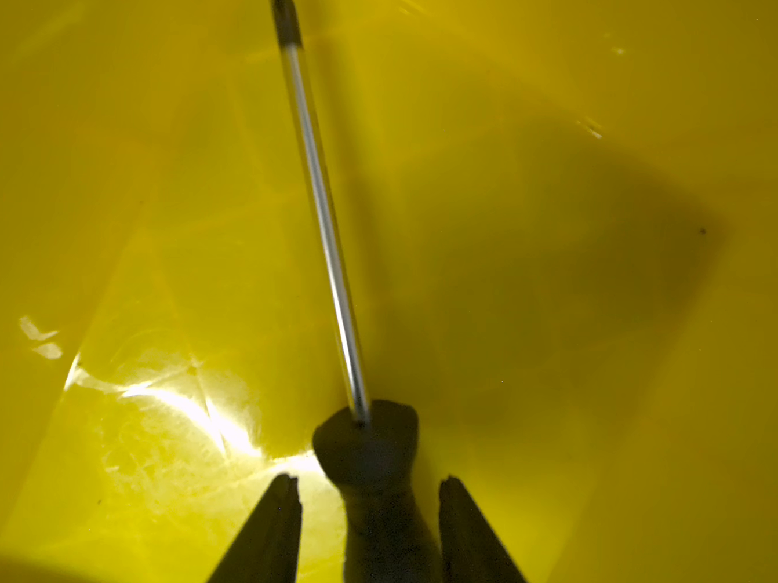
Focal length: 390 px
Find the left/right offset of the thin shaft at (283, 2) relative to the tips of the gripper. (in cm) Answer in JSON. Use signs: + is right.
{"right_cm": -2.3}

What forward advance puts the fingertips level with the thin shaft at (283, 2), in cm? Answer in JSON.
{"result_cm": 4.4}

